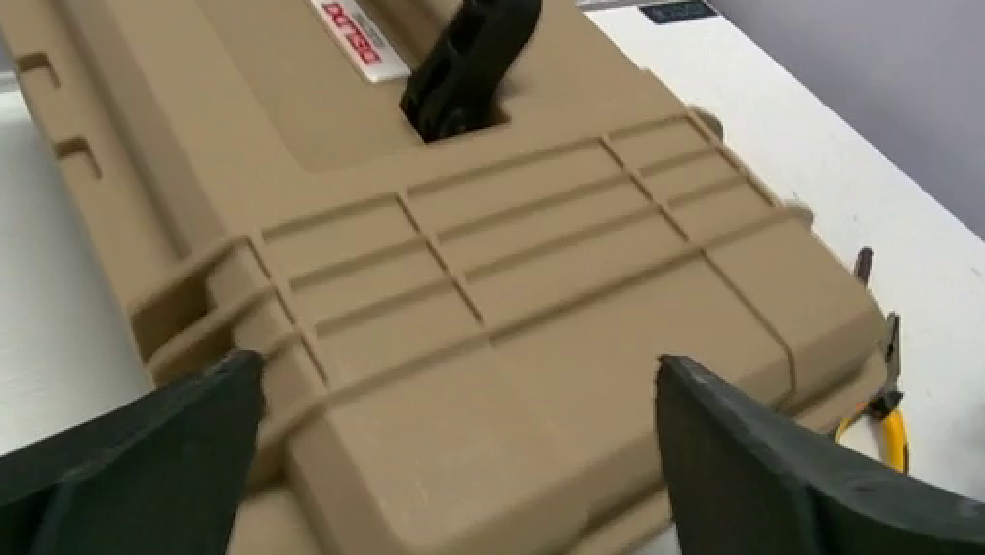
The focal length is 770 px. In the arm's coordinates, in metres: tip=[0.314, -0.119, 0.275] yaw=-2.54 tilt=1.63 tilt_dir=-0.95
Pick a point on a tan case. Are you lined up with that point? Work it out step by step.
Tan case: at (464, 301)
Going straight down, the gripper lands at: (408, 478)
Gap right in the image ≈ 0.011 m
Gap up in the image ≈ 0.055 m
Image right, in the arm's axes = (cos(yaw), sin(yaw)) = (cos(-2.54), sin(-2.54)) = (-0.824, -0.566)
Image up, in the arm's axes = (-sin(yaw), cos(yaw)) = (0.566, -0.824)
Move = gap right * image right + gap up * image up = 0.011 * (-0.824, -0.566) + 0.055 * (0.566, -0.824) = (0.022, -0.052) m
New position = tip + move = (0.314, -0.119) + (0.022, -0.052) = (0.336, -0.171) m
Length of the move = sqrt(0.022^2 + (-0.052)^2) = 0.056 m
Lined up (within 0.02 m)? 0.056 >= 0.02, so no
